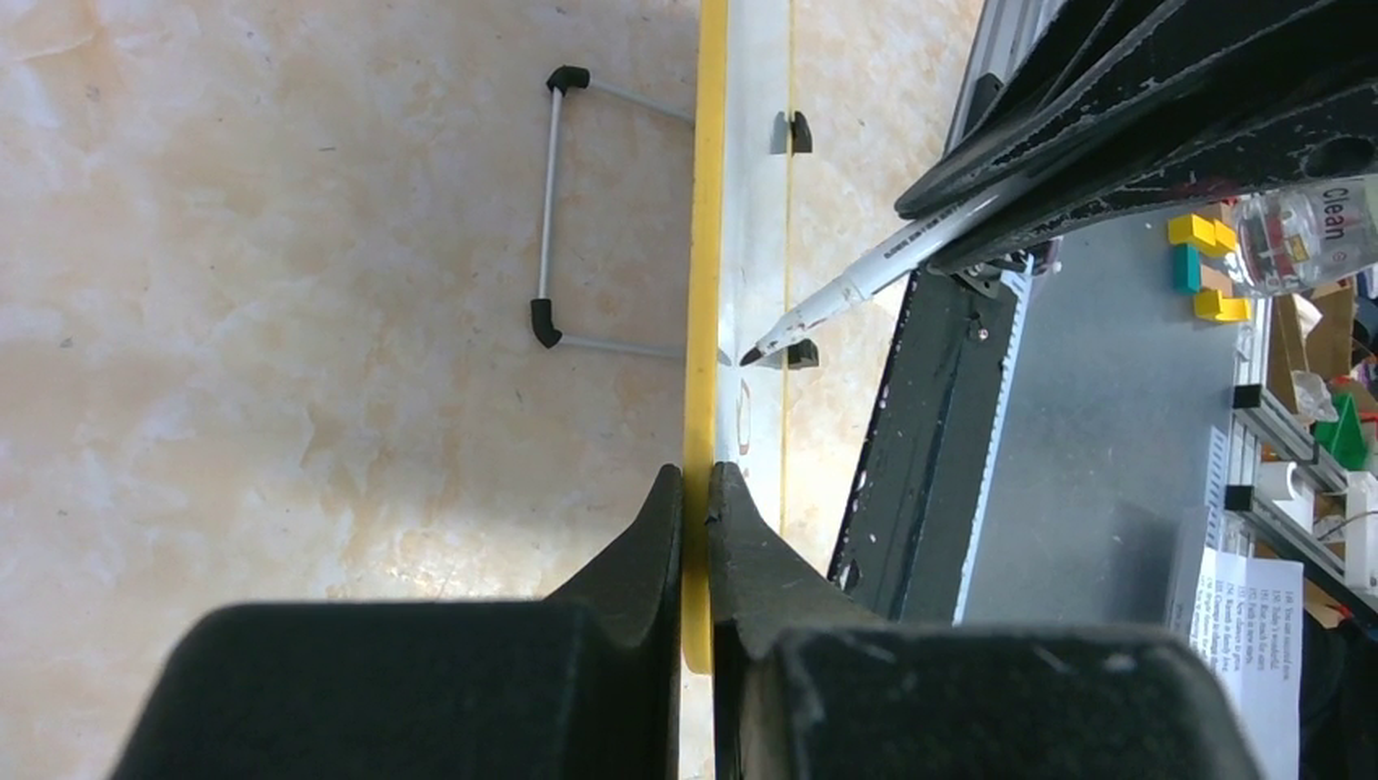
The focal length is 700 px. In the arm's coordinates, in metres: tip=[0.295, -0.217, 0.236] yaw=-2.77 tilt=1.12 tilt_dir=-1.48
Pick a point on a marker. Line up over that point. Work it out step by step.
Marker: at (915, 242)
Where the gripper would land: (470, 500)
Error right in the image: about 0.049 m
Error up in the image: about 0.058 m
Image right, in the arm's axes = (cos(yaw), sin(yaw)) = (cos(-2.77), sin(-2.77)) = (-0.932, -0.363)
Image up, in the arm's axes = (-sin(yaw), cos(yaw)) = (0.363, -0.932)
Move = error right * image right + error up * image up = 0.049 * (-0.932, -0.363) + 0.058 * (0.363, -0.932) = (-0.025, -0.072) m
Goal = tip + move = (0.295, -0.217) + (-0.025, -0.072) = (0.270, -0.289) m
Length of the move = sqrt((-0.025)^2 + (-0.072)^2) = 0.076 m
Lined up before the move (within 0.02 m)? 0.076 >= 0.02, so no
